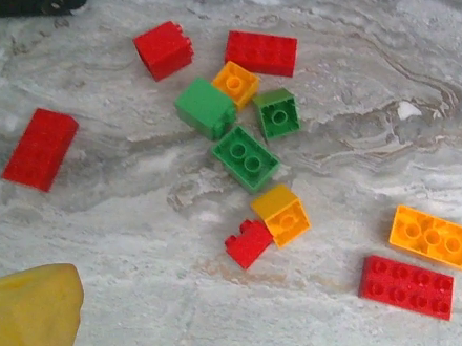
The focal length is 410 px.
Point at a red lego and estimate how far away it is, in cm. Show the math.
Pixel: (34, 166)
Opposite edges: (24, 184), (57, 113)
Size in the image = √((57 - 24)² + (184 - 113)²) = 78 px
Real size ≈ 6.2 cm
Distance = focal length × real size / size in the image = 410 × 6.2 / 78 = 32.6 cm
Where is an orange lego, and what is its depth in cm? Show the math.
Pixel: (442, 240)
Opposite edges: (427, 257), (440, 220)
Size in the image = √((440 - 427)² + (257 - 220)²) = 39 px
Real size ≈ 3.1 cm
Distance = focal length × real size / size in the image = 410 × 3.1 / 39 = 32.6 cm
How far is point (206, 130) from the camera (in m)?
0.34
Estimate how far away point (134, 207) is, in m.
0.34
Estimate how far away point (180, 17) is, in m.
0.41
